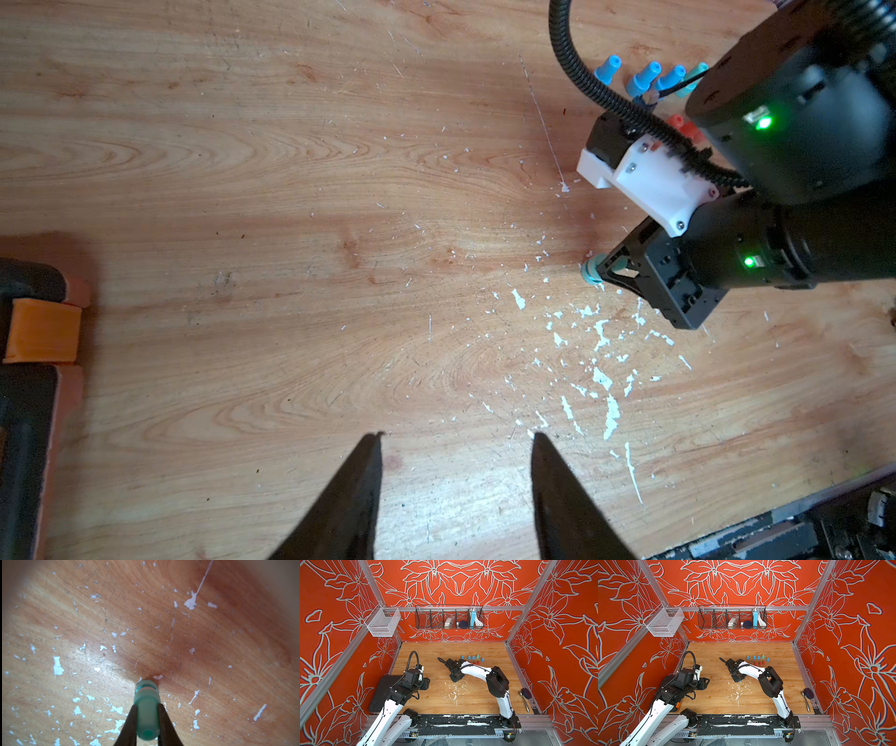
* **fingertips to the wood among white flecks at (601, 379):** 11 inches
